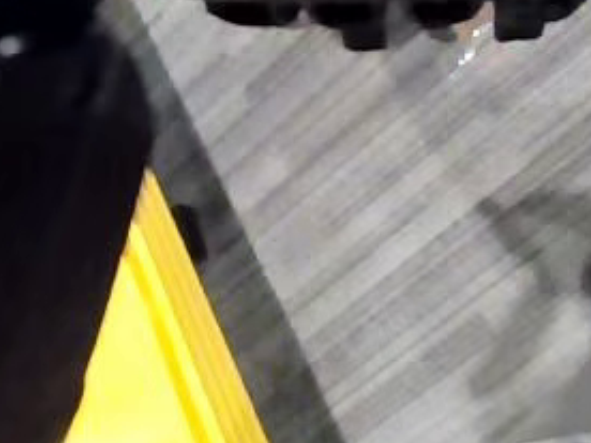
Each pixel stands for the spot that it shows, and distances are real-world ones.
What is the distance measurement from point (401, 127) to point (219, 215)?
24.2 cm

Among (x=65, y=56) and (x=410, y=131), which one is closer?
(x=65, y=56)

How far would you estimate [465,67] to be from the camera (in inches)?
24.75

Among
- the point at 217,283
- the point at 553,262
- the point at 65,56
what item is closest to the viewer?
the point at 65,56

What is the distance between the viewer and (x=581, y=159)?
578 mm

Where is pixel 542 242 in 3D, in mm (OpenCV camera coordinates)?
(227, 20, 592)

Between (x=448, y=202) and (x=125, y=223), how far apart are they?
59.5 cm

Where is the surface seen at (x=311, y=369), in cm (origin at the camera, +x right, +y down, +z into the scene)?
(1.9, 15.2, 70.6)

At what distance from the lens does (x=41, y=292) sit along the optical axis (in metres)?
0.06

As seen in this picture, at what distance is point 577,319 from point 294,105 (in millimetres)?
360

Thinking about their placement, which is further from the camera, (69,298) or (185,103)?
(185,103)

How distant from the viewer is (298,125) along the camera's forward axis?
72.0 centimetres

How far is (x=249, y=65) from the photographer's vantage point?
757 millimetres

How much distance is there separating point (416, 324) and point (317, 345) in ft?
0.37

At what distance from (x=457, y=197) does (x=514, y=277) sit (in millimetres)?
90

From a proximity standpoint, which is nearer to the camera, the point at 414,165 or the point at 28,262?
the point at 28,262

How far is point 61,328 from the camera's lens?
6.3 cm

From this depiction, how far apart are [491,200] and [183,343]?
30.9 centimetres

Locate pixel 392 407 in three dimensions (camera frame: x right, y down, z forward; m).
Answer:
(0.097, 0.180, 0.662)

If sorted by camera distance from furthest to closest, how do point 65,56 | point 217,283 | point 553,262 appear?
point 217,283, point 553,262, point 65,56

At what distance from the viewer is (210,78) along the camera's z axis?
78.3cm

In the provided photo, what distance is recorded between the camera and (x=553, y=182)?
1.933 ft

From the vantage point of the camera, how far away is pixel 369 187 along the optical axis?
2.224ft
